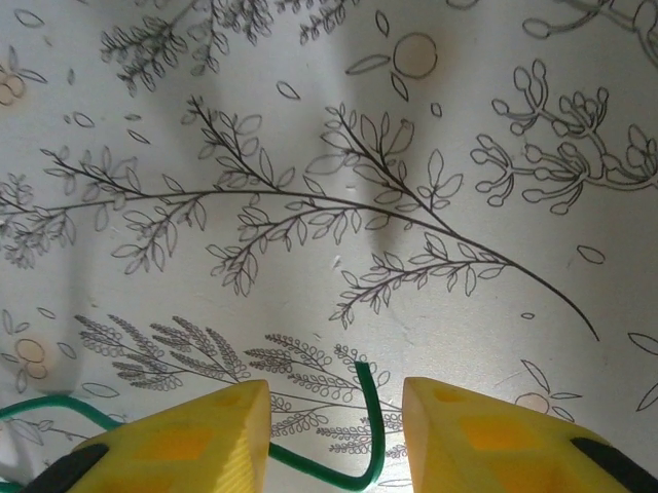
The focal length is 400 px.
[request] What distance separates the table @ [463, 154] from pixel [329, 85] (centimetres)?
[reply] 3.3 centimetres
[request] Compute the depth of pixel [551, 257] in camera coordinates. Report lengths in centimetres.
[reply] 9.1 centimetres
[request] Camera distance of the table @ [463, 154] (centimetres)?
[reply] 8.7 centimetres
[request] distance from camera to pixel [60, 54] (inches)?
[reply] 3.6 inches
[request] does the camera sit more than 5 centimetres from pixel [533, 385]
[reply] yes
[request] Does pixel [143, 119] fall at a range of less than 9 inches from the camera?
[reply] yes
